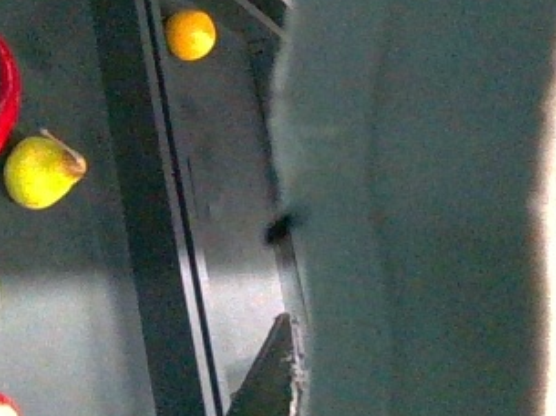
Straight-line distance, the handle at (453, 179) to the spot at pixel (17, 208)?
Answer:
0.691 meters
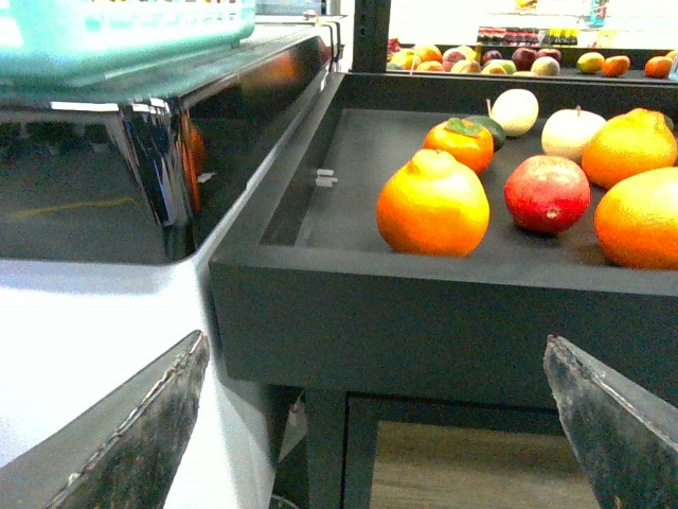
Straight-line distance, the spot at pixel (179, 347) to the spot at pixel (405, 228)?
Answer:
0.245 meters
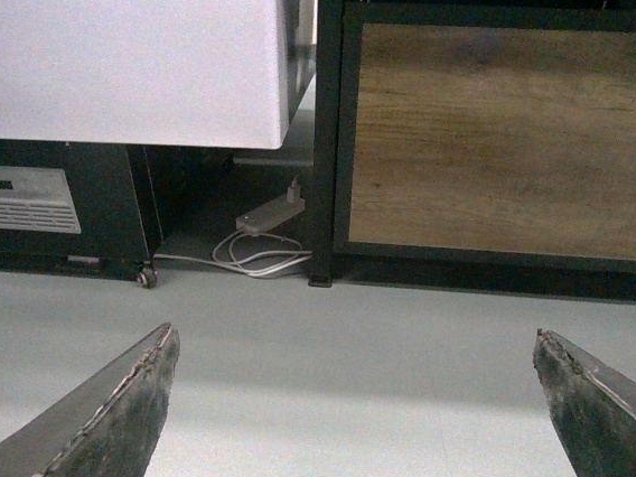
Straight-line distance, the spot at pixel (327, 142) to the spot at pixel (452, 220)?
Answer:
0.306 meters
